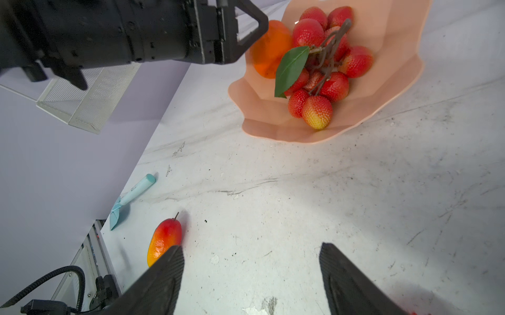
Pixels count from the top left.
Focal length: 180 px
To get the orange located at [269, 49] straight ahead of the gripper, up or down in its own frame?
up
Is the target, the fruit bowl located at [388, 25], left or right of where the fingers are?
right
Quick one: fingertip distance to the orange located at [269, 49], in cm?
approx. 25.1 cm
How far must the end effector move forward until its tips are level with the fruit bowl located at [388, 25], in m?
approx. 0.197 m
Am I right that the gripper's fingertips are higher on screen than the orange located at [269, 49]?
no
